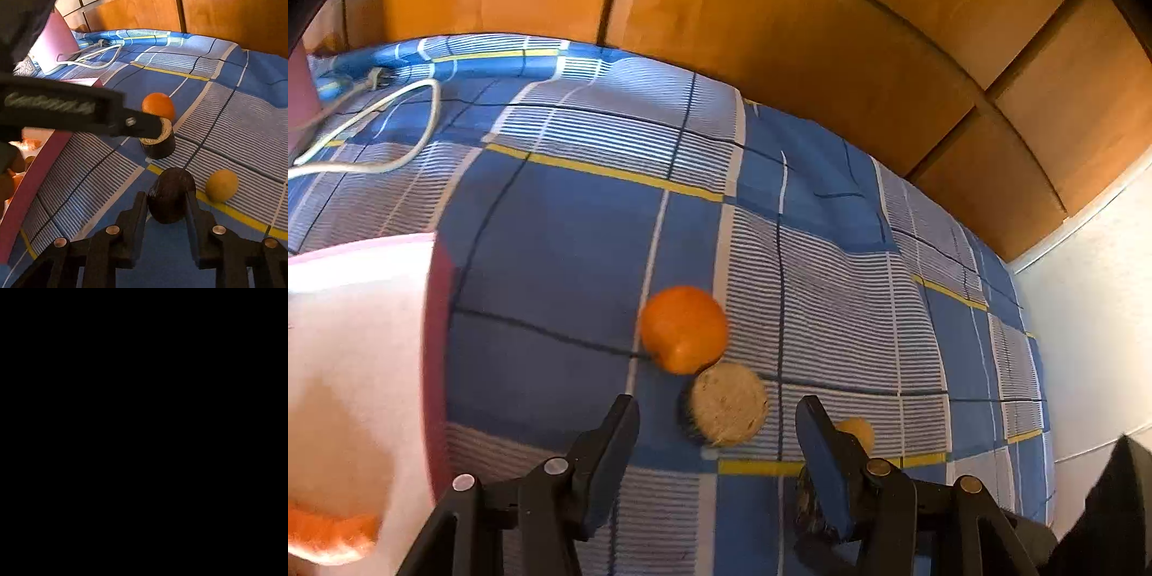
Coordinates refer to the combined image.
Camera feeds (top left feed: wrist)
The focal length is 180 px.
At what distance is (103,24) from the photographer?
0.476m

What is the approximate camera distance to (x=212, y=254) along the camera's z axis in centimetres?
6.2

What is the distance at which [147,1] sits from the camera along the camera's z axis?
33.5cm

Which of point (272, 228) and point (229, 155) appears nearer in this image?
point (272, 228)

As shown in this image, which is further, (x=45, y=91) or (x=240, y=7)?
(x=240, y=7)

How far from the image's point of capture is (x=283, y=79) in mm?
181

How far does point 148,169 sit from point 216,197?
7.2 centimetres

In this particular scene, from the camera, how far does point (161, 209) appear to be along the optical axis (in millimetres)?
116

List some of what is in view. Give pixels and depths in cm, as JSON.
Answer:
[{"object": "small yellow fruit", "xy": [222, 185], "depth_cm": 12.3}, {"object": "checked cloth", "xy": [268, 127], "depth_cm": 16.1}, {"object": "dark brown fruit", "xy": [170, 195], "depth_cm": 11.4}]

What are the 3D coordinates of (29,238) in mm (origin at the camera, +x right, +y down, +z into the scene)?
(-132, 101, 144)

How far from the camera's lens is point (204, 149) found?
0.171 m

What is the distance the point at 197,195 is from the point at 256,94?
0.529 feet

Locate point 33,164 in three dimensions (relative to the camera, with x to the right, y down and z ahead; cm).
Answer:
(-12.8, 2.2, 17.2)

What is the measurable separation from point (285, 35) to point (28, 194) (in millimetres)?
478

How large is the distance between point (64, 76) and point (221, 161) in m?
0.412

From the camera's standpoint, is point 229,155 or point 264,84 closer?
point 229,155

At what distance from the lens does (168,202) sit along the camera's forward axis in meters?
0.114

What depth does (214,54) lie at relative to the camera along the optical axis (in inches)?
10.02
